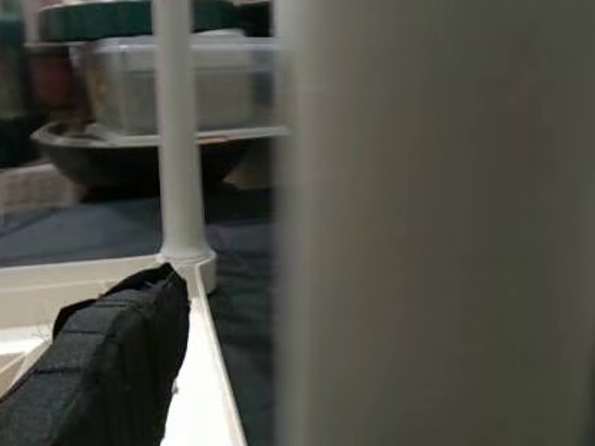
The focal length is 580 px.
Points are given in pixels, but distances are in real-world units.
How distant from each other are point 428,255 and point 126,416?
0.146 ft

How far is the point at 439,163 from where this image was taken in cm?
6.5

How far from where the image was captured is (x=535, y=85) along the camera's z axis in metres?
0.062

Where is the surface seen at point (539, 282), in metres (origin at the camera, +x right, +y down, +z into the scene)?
(0.033, 0.008, 0.075)

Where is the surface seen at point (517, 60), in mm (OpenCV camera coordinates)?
(24, -17, 61)

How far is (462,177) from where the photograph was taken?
66 mm

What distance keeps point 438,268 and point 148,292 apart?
4.6 centimetres

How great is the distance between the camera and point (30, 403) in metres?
0.066

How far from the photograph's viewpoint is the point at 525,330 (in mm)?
77

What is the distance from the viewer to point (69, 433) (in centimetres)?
6.3

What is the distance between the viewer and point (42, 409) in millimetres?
65

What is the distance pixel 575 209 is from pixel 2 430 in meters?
0.072

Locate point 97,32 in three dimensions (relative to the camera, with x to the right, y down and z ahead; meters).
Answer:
(-0.288, -0.275, 0.844)

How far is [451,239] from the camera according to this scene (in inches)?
2.80

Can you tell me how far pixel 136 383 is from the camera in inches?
3.12
